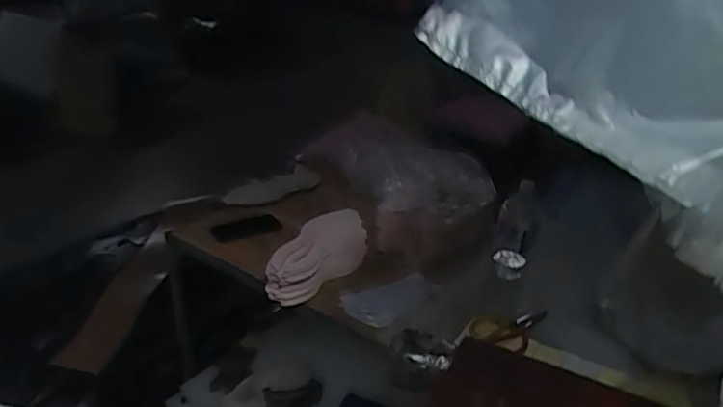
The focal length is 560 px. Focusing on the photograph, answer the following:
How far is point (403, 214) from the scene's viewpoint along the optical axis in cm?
126.8

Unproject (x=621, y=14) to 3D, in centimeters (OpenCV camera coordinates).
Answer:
(14.9, -10.8, 32.1)

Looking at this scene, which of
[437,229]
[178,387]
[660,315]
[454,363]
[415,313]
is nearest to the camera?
[454,363]

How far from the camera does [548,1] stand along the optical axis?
342 mm

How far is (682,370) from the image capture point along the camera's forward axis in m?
0.917

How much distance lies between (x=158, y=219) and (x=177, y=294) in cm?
40.5

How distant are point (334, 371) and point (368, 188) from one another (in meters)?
0.485

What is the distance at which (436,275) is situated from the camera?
3.902 ft

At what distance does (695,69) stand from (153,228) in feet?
5.341

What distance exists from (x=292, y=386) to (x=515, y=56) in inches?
45.01

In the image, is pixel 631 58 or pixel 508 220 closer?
pixel 631 58

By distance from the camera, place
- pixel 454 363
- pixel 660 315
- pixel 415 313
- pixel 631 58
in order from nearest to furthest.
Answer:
pixel 631 58
pixel 454 363
pixel 660 315
pixel 415 313

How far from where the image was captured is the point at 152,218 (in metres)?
1.785

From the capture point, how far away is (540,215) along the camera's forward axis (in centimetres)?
114.3

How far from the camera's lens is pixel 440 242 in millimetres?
1239

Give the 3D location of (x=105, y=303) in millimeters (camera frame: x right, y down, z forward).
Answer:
(-670, 261, 1466)

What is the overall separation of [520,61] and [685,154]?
0.371ft

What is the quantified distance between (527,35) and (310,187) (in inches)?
48.31

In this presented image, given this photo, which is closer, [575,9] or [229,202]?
[575,9]

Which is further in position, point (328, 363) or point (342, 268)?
point (328, 363)

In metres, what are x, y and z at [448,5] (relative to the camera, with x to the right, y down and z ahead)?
(0.059, -0.134, 0.378)

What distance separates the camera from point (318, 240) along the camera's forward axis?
1127 millimetres

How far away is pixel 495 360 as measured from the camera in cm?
68.8
